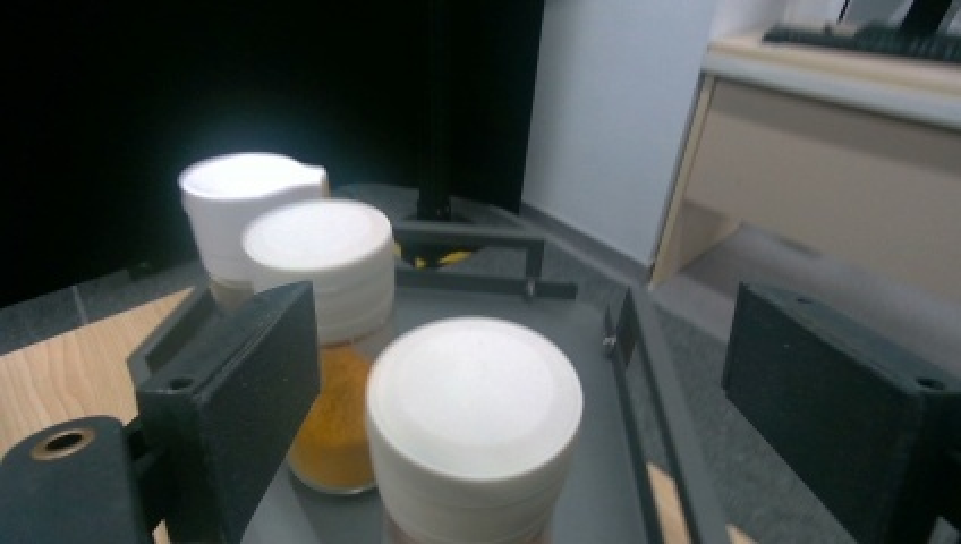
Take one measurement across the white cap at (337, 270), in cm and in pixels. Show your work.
True size ≈ 5.9 cm
Opposite edges: (250, 270), (393, 270)
Size in pixels = 393 - 250 = 143 px
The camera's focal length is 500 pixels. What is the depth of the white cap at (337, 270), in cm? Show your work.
Depth = focal length * true size / size in pixels = 500 * 5.9 / 143 = 20.6 cm
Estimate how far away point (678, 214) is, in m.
1.536
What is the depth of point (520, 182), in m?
1.898
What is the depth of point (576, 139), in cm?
167.0
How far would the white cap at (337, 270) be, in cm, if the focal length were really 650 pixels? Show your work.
Depth = focal length * true size / size in pixels = 650 * 5.9 / 143 = 26.8 cm
